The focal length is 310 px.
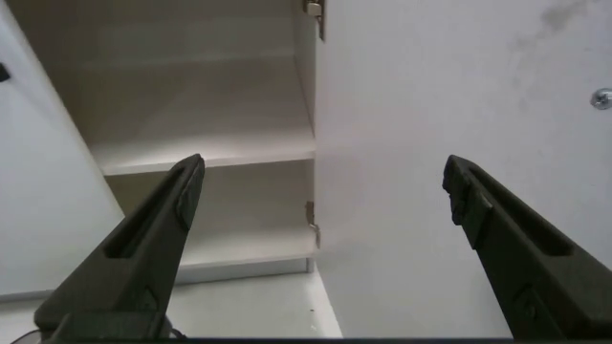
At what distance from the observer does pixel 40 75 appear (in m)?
0.397

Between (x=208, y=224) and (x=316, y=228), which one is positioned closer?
(x=316, y=228)

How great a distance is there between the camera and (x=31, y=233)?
0.579 metres

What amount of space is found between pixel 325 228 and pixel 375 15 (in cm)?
38.1

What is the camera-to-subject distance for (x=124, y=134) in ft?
1.942

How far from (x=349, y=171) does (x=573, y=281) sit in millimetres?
313

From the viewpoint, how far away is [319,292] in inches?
29.52

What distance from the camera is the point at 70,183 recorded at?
51.0cm

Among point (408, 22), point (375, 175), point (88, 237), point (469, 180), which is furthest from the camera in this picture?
point (88, 237)

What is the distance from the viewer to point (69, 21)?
74.2 centimetres

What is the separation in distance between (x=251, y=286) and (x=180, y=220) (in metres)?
0.730

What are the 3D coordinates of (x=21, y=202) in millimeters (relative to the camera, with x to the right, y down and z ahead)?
(-476, 50, 528)

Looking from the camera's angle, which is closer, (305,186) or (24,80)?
(24,80)

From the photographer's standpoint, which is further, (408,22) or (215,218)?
(215,218)

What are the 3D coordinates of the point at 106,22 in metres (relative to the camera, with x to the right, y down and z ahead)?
(-0.474, -0.367, 0.753)

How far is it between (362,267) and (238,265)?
1.459 feet

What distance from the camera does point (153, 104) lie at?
0.673 metres

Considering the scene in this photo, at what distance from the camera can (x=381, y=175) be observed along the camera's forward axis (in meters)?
0.293

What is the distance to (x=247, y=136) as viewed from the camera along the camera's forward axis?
573 millimetres

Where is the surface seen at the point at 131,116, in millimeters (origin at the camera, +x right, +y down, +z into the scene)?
(-350, -116, 639)

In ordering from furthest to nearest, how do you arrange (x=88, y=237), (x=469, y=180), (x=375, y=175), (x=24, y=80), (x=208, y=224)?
(x=208, y=224), (x=88, y=237), (x=24, y=80), (x=375, y=175), (x=469, y=180)

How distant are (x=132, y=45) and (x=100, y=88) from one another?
147 millimetres

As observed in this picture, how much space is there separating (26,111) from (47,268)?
15.56 inches
